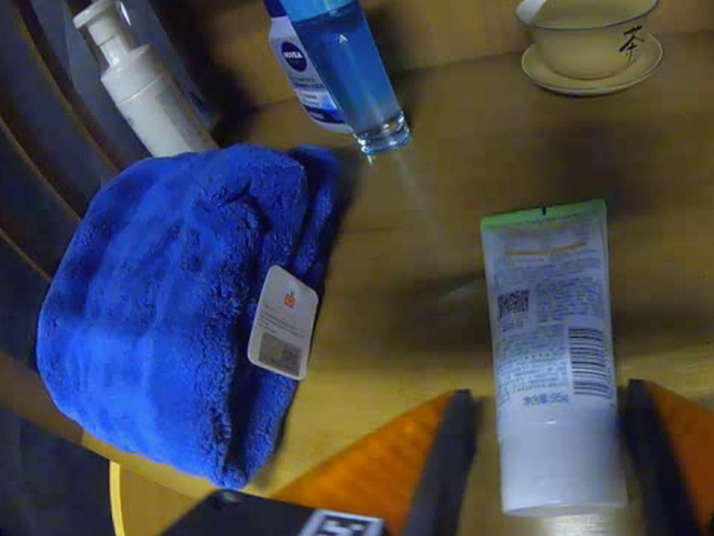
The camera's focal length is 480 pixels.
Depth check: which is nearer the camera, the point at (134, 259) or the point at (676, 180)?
point at (676, 180)

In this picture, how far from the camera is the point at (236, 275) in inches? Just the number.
7.6

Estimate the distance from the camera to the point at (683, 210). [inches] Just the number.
7.1

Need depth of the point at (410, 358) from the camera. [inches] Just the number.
8.0

